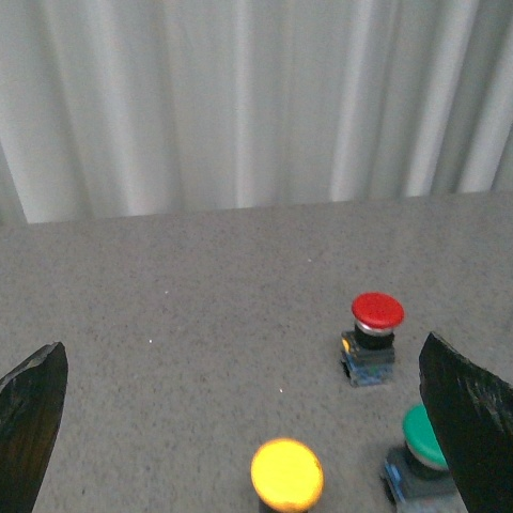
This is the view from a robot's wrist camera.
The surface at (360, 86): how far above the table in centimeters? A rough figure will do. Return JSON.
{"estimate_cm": 15}

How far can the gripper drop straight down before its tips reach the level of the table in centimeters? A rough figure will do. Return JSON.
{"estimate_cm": 22}

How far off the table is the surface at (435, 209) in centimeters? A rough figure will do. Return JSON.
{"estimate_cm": 0}

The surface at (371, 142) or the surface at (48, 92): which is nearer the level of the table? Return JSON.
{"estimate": "surface at (371, 142)"}

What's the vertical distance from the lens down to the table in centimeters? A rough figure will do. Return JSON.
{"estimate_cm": 30}

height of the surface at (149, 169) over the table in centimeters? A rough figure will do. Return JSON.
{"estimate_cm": 6}

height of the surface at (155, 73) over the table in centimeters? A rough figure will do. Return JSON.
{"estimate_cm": 19}

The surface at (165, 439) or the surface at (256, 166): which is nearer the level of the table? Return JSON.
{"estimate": "surface at (165, 439)"}

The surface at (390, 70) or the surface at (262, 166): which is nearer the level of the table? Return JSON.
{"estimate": "surface at (262, 166)"}

